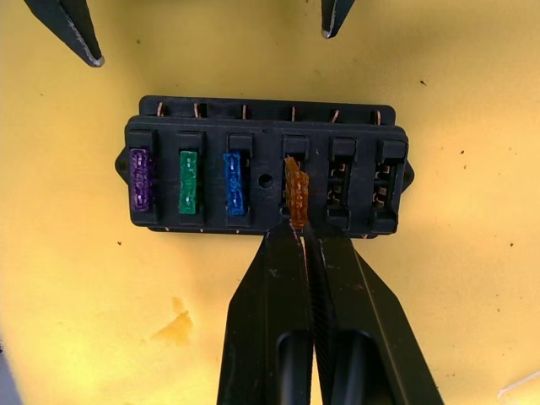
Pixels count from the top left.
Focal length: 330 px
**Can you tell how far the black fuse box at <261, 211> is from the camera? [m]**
0.115 metres

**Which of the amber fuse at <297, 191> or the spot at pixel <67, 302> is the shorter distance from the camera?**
the amber fuse at <297, 191>

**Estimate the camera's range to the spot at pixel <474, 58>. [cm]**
12.1 centimetres

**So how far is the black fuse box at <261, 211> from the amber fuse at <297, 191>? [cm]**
1.6 centimetres

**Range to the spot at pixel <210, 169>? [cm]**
11.2 centimetres

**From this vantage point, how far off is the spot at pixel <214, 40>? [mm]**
119 millimetres

